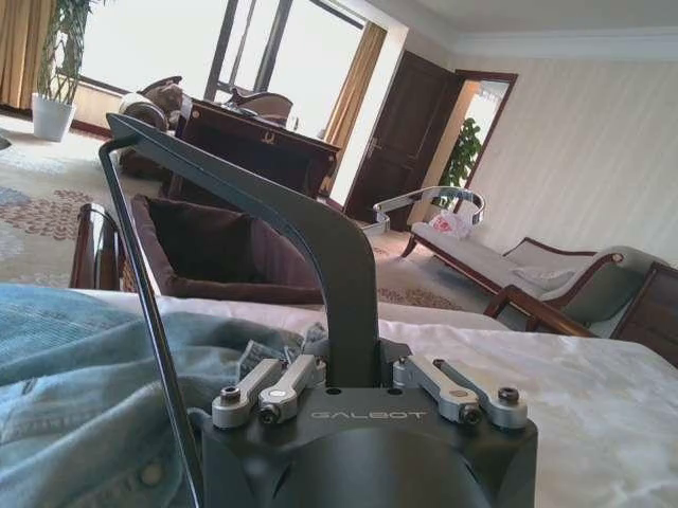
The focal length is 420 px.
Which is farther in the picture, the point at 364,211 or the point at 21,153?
the point at 364,211

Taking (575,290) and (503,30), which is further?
(503,30)

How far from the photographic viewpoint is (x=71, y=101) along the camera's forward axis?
12.448 feet

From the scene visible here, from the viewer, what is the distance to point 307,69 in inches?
194.21

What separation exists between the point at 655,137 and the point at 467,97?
231.0 cm

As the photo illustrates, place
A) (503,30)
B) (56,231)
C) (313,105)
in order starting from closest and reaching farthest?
(56,231)
(503,30)
(313,105)

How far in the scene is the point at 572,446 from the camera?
0.625 metres

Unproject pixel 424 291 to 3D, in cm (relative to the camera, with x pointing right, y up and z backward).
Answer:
(73.0, -28.2, -338.1)

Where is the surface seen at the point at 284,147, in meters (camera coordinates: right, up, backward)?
(-0.370, 0.809, -3.060)

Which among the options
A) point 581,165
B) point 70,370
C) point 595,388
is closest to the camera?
point 70,370

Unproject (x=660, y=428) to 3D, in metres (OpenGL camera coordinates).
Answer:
(0.630, -0.332, -0.796)

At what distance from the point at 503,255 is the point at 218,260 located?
352.5 centimetres

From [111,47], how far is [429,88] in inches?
131.20

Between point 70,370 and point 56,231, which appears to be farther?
point 56,231

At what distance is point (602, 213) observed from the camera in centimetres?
336.3

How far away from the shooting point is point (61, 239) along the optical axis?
6.763 ft

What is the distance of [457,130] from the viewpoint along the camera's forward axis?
519.8 centimetres

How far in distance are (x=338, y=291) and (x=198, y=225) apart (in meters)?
0.879

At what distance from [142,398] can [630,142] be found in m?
3.978

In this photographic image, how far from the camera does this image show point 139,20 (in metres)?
3.833

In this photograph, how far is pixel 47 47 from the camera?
3.578 m

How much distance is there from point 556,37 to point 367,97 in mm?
2018

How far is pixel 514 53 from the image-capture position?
4257 millimetres
